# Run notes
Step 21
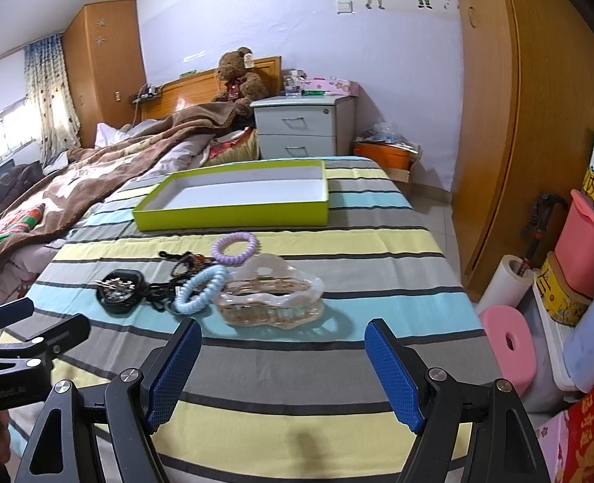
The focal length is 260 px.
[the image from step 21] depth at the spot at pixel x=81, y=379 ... 14.1 cm
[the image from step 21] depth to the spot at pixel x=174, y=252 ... 28.6 cm
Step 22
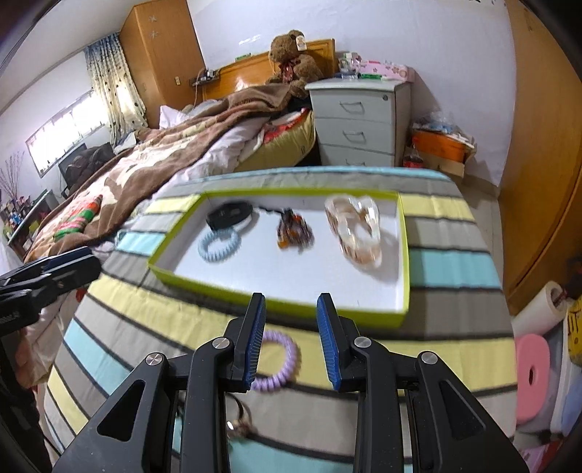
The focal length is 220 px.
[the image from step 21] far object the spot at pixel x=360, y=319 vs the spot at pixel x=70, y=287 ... The spot at pixel x=70, y=287
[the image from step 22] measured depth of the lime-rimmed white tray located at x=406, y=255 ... 17.7 cm
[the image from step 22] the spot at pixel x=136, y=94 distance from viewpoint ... 168.5 cm
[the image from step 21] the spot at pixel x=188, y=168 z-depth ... 90.8 cm
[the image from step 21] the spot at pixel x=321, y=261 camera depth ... 26.0 cm
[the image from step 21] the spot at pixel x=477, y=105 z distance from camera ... 72.0 cm
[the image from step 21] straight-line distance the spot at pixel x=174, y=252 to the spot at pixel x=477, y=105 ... 112.2 cm
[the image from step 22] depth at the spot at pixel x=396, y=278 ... 19.5 cm
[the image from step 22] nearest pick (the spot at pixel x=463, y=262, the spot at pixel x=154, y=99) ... The spot at pixel x=463, y=262
